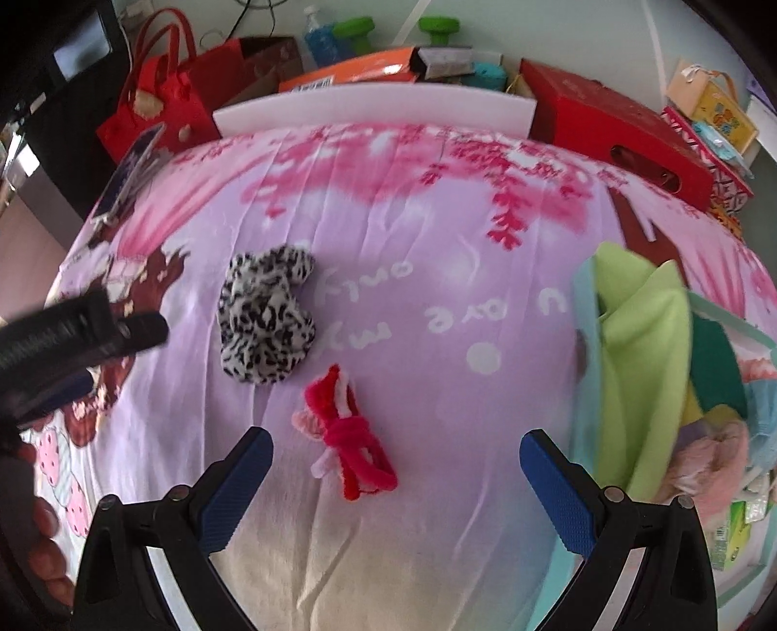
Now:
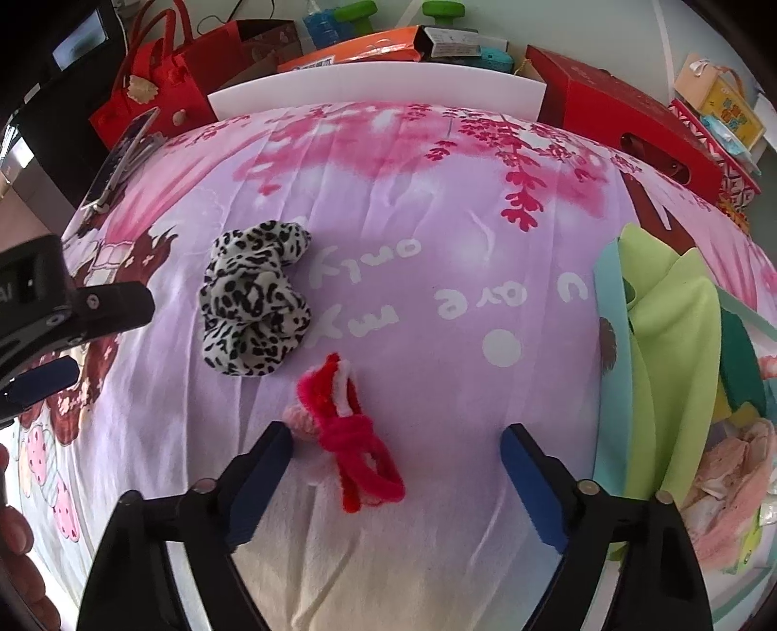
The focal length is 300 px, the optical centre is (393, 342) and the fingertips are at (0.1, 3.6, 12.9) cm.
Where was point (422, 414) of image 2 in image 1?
[412, 416]
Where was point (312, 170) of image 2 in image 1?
[314, 194]
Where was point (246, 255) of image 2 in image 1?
[259, 279]
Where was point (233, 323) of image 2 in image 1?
[249, 337]
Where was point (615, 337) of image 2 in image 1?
[588, 347]
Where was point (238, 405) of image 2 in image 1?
[251, 408]
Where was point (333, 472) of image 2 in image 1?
[336, 465]
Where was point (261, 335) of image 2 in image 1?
[273, 348]
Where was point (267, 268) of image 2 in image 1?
[278, 290]
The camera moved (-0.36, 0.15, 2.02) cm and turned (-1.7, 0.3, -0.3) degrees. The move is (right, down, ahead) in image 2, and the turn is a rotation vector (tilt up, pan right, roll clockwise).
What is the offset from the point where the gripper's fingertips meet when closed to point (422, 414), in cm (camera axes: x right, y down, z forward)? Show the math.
In image 1: (412, 416)
Lens distortion: small
With the camera's turn undone = (412, 416) rotated by (1.7, -0.3, 0.3) degrees = (410, 407)
Parallax in x = 410 - 422 = -12 px
Pixels from centre = 410 - 393 = 17 px
Depth = (focal length · move right - pixels from centre · move ahead) / parallax = (300 · (-0.36) - 17 · 2.02) / (-12) = (-108 - 34.34) / (-12) = -142.34 / (-12) = 11.9 cm
Right of the camera = (x - centre x) · depth / focal length = (422 - 393) · 11.9 / 300 = 1.2 cm
Down from the camera = (y - centre y) · depth / focal length = (414 - 342) · 11.9 / 300 = 2.9 cm
Offset = (right, down, depth) - fingertips = (1.2, 2.9, 11.9) - (0.1, 3.6, 12.9) = (1.1, -0.7, -1.0) cm
Would closing now pinch that exact spot? yes
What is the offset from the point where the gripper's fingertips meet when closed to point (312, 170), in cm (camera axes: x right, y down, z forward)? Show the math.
In image 1: (314, 194)
Lens distortion: too large to triangulate
Depth ≈ 18.3 cm
Right of the camera ≈ -5.8 cm
Down from the camera ≈ -12.3 cm
Offset = (right, down, depth) - fingertips = (-5.8, -12.3, 18.3) - (0.1, 3.6, 12.9) = (-5.9, -15.9, 5.4) cm
Would closing now pinch that exact spot? no
